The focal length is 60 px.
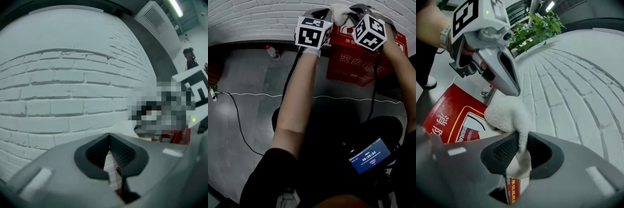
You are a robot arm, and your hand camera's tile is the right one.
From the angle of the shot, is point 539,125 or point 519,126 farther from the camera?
point 539,125

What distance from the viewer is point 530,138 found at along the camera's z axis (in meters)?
0.09

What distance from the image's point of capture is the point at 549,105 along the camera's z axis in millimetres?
224

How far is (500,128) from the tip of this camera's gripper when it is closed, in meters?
0.04

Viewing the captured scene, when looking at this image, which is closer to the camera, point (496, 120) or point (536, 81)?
point (496, 120)

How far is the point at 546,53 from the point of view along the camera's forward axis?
1.881ft

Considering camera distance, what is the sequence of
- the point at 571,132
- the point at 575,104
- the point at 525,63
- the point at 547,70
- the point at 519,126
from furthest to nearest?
the point at 525,63
the point at 547,70
the point at 575,104
the point at 571,132
the point at 519,126

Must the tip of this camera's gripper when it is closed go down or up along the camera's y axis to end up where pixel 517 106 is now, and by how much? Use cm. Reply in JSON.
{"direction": "up", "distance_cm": 4.5}

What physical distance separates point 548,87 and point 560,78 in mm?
84

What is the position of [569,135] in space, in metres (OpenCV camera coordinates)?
(0.135, 0.089, 0.129)

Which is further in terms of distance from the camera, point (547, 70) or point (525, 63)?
point (525, 63)

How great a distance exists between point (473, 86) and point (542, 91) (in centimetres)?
78.5

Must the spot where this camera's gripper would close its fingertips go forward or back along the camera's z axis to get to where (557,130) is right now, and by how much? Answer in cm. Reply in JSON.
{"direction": "forward", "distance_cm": 5.1}

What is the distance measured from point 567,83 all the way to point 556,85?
51mm

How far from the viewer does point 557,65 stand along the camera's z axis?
32.6cm

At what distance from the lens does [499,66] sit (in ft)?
0.28

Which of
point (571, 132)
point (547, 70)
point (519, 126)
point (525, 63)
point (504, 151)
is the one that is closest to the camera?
point (504, 151)

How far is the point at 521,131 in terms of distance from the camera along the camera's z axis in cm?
10.2

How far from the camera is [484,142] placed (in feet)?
0.19

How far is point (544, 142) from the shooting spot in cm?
6.2

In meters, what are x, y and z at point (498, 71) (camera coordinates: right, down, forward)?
(-0.032, -0.049, 0.083)

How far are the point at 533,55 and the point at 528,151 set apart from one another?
1.19m

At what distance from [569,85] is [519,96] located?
28.0 cm

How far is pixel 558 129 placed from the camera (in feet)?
0.52

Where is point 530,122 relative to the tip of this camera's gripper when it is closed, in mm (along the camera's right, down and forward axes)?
(19, -17, 1)

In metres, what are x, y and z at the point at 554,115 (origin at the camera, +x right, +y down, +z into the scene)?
(0.118, 0.040, 0.189)

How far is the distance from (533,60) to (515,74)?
0.74m
